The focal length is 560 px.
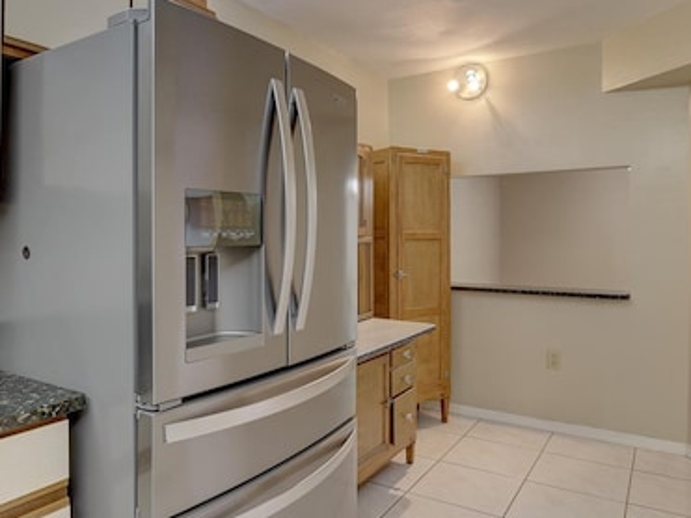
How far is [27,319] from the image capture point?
143cm

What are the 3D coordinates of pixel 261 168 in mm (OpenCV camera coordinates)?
(-225, -241, 1444)

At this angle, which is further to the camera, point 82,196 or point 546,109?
point 546,109

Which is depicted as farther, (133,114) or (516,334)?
(516,334)

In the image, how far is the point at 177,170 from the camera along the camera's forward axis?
1218 millimetres

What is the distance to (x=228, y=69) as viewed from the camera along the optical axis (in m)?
1.32

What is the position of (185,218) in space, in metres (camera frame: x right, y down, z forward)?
(-0.37, -0.09, 1.25)

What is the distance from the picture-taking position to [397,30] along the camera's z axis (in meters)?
3.18

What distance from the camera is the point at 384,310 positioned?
11.8 feet

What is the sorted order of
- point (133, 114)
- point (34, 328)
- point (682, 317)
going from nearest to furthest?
point (133, 114), point (34, 328), point (682, 317)

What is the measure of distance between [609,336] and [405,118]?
1.99 meters

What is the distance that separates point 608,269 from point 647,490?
1.25 m

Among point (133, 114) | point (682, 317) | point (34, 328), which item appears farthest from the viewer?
point (682, 317)

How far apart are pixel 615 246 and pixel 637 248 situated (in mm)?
115

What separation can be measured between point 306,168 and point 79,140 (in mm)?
608

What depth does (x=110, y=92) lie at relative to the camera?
4.02ft

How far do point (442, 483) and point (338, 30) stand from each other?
251 centimetres

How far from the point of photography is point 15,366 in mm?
1469

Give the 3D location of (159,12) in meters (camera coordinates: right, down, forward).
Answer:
(-0.41, -0.54, 1.16)

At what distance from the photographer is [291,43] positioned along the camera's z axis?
3.13m

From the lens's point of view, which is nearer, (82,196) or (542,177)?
(82,196)

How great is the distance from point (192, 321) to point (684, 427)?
3.19 metres

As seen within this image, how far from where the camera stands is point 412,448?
123 inches
